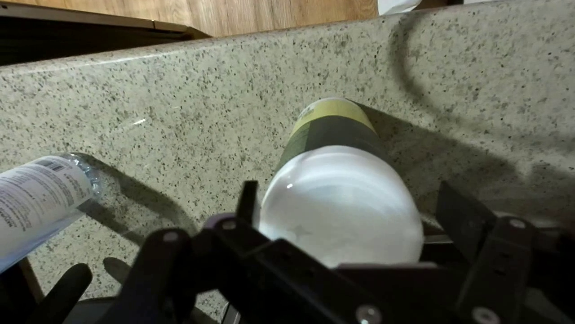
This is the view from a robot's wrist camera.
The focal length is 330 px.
How far does the spot at pixel (348, 275) lie from the point of view of this shot?
A: 9.4 cm
B: 27.4 cm
C: 16.0 cm
D: 46.8 cm
-> A
How far does the spot at pixel (312, 22) lie from the point of view of this shot?
A: 111.2 cm
B: 36.0 cm
C: 63.3 cm
D: 195.4 cm
-> A
How far does the spot at pixel (512, 308) lie from the point of view of this shot?
A: 3.1 cm
B: 4.7 cm
C: 7.1 cm
-> C
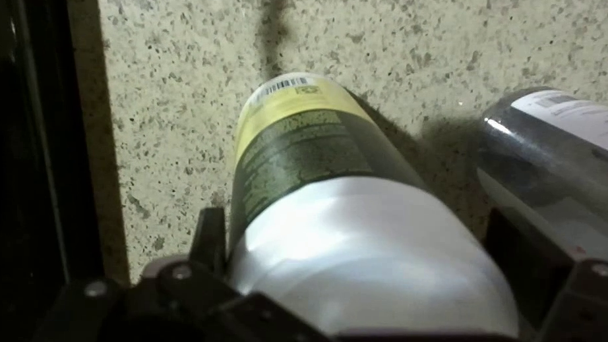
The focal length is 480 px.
How far does the spot at pixel (319, 87) lie from the point of view of this shot?
A: 16.1 cm
B: 26.4 cm
-> B
How far does the spot at pixel (249, 284) lie from the point of view of this shot?
A: 12.4 cm
B: 6.4 cm
-> A
How far does the spot at pixel (591, 254) lie from the point of view of this shot?
A: 22.2 cm
B: 40.8 cm
-> A
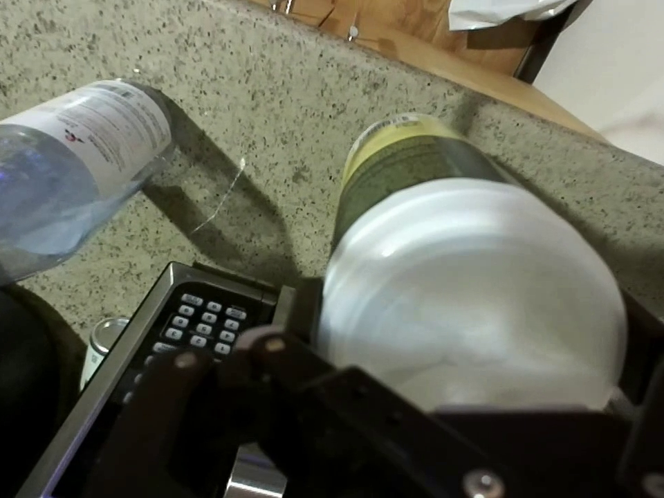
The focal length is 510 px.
How far does the spot at pixel (451, 330) lie from the point of view of this shot?
A: 13.0 cm
B: 6.0 cm
-> A
How far does the spot at pixel (656, 72) lie from the point of view of this shot?
A: 70.1 cm
B: 24.8 cm
C: 118.0 cm
D: 41.7 cm
-> A
How far does the spot at pixel (307, 412) lie from the point of view of this shot?
A: 9.4 cm
B: 15.2 cm
-> A
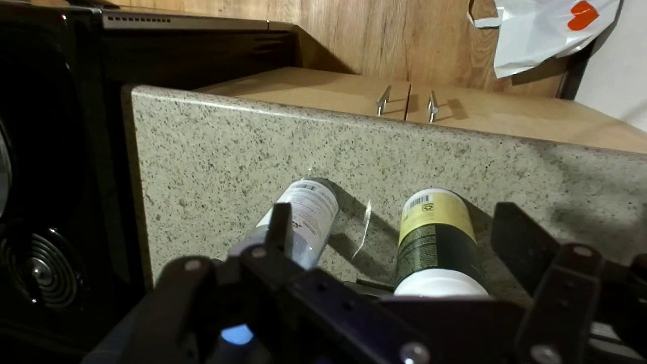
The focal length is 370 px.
How far does the spot at pixel (178, 103) lie from the point of view of this shot?
A: 107.6 cm
B: 51.6 cm
C: 24.7 cm
D: 11.8 cm
-> B
How far does the spot at pixel (388, 128) lie from the point of view of this shot?
A: 46.5 cm
B: 28.6 cm
C: 123.0 cm
D: 75.6 cm
-> A
How far does the spot at pixel (35, 301) lie from the point of view of this shot?
A: 64.3 cm
B: 33.2 cm
C: 241.7 cm
D: 124.7 cm
-> A
